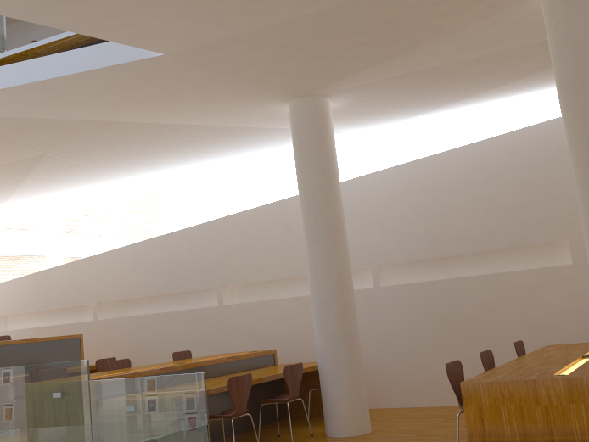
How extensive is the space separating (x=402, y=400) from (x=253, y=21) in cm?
507

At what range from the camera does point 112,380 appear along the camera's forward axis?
6014mm

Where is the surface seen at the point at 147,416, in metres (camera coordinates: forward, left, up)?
(5.86, 1.15, -1.52)

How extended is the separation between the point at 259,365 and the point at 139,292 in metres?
2.79

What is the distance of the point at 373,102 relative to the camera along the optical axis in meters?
7.89

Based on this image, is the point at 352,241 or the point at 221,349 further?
the point at 221,349

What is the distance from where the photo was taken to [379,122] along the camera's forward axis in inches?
344

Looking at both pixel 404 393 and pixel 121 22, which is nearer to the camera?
pixel 121 22

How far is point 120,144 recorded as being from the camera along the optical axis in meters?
8.85

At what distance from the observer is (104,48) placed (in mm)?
6253

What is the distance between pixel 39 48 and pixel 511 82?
4.59m

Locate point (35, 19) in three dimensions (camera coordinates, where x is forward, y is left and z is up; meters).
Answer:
(4.80, 1.71, 1.33)

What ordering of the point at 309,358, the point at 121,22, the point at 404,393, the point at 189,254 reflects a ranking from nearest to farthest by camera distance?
the point at 121,22 < the point at 404,393 < the point at 309,358 < the point at 189,254

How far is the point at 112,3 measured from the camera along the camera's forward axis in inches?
187

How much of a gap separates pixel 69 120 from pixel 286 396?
12.0 feet

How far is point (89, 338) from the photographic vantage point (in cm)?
1098

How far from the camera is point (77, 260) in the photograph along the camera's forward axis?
11.2m

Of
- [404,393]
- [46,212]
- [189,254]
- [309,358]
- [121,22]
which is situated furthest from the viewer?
[46,212]

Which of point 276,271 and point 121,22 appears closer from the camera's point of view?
point 121,22

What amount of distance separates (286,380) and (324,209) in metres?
1.65

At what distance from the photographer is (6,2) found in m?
4.46

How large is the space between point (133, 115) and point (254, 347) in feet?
11.5

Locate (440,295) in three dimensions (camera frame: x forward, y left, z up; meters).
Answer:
(8.66, -1.64, -0.84)
